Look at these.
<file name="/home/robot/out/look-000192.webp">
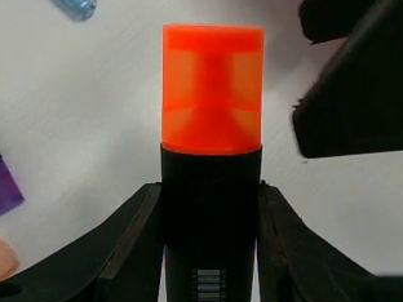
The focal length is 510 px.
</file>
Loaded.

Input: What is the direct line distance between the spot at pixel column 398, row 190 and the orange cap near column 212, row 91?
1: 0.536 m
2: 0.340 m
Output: 2
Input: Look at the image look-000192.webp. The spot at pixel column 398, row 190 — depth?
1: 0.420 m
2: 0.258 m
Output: 1
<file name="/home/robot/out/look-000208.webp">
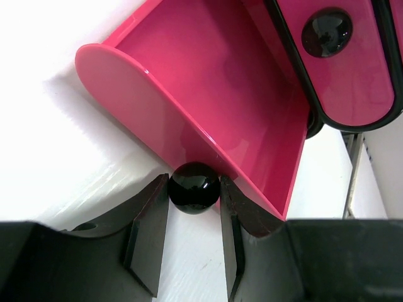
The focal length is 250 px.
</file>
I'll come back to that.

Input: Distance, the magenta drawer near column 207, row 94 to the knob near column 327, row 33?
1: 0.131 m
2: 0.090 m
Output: 2
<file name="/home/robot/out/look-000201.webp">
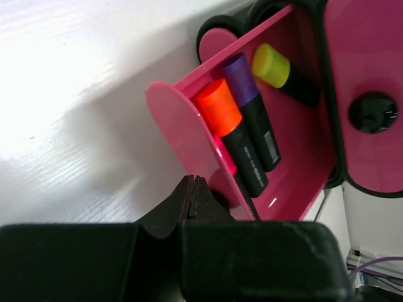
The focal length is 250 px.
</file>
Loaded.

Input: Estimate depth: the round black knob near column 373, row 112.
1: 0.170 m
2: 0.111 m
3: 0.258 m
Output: 1
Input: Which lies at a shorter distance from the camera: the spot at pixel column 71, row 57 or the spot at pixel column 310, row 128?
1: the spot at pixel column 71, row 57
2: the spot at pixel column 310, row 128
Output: 1
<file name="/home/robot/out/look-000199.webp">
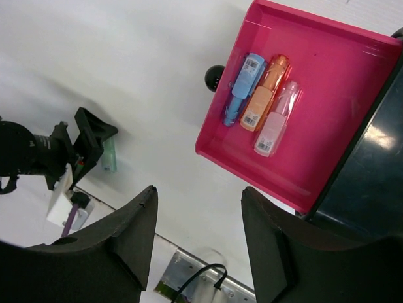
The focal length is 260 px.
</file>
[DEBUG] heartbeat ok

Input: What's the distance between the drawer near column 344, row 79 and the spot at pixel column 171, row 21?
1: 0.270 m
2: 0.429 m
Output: 1
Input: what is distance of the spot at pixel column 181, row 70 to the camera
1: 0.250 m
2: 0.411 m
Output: 2
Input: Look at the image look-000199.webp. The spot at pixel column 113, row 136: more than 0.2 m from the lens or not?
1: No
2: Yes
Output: 2
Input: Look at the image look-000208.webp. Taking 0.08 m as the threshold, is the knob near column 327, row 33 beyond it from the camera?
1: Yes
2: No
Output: 1
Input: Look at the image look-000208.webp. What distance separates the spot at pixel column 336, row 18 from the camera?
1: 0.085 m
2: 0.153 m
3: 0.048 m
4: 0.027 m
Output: 2
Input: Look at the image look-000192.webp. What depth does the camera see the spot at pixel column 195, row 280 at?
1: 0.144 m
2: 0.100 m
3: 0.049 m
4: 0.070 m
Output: 1
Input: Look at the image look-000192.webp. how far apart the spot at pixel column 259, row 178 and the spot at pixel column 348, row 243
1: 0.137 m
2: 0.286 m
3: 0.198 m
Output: 2
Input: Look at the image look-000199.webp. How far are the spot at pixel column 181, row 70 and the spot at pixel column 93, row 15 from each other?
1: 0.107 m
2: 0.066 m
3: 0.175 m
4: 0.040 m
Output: 3
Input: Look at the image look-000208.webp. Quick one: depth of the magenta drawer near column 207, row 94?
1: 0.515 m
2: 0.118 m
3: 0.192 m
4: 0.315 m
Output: 3
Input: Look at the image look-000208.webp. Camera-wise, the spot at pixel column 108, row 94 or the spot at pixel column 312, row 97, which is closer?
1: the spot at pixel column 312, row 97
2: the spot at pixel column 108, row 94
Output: 2
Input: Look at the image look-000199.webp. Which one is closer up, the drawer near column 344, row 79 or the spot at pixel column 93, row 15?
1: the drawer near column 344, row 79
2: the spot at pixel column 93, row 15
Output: 1
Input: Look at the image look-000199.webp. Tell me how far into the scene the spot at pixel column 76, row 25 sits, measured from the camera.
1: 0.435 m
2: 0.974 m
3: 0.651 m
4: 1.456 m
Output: 1
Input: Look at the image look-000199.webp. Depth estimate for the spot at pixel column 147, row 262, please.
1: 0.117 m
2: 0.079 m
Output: 1
